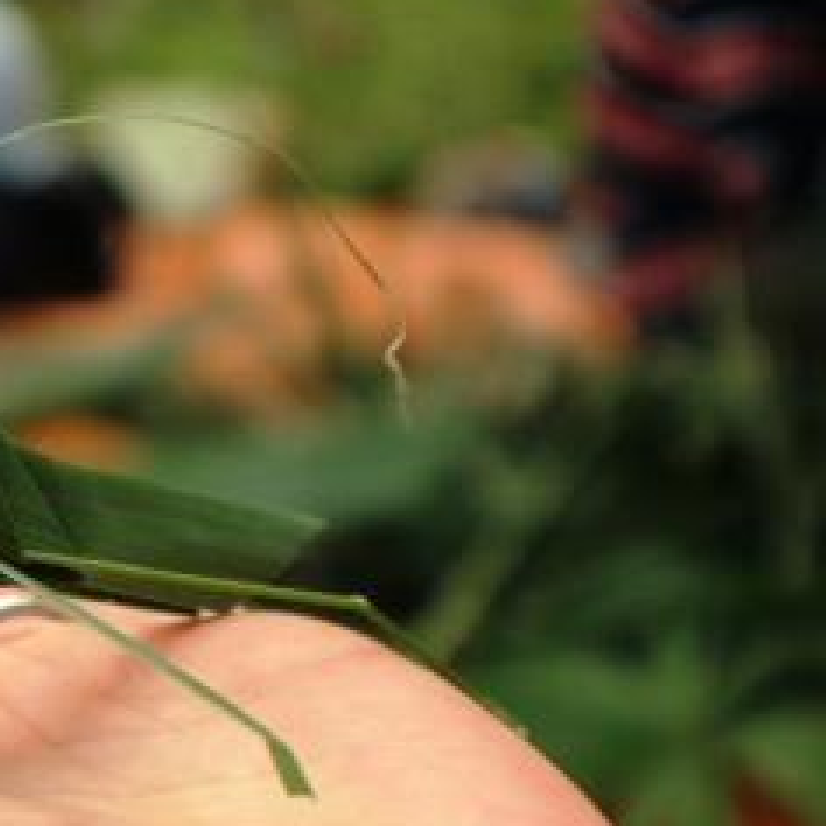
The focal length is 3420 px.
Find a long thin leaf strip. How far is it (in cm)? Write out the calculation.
Location: (257, 596)
Edge pixels: (33, 554), (446, 670)
Apparent span = sqrt((446 - 33)^2 + (670 - 554)^2) = 429 px
Real span ≈ 5.9 cm
Depth = focal length * real span / apparent span = 3420 * 5.9 / 429 = 47.0 cm
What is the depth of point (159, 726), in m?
0.468
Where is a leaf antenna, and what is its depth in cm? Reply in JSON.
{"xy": [124, 117], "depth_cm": 45.0}
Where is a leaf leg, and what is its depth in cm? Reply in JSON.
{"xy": [152, 659], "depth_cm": 44.3}
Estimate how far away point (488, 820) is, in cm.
43.6
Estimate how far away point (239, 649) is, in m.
0.477
